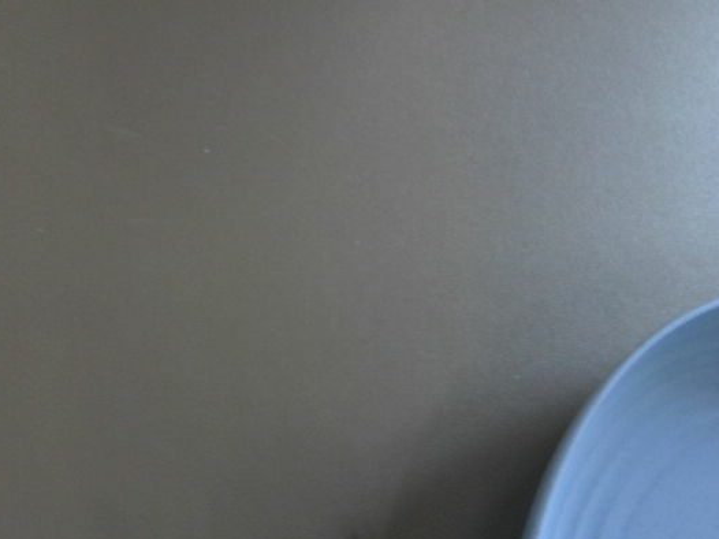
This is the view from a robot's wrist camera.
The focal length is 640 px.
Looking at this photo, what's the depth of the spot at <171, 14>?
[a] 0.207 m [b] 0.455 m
a
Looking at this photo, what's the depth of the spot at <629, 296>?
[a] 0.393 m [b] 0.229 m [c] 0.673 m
b
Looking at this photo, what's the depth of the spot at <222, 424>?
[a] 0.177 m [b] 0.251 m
a
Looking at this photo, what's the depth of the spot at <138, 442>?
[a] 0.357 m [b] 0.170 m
b
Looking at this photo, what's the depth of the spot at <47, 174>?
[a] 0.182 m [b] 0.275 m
a
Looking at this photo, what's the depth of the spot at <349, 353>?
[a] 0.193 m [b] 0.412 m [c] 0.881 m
a
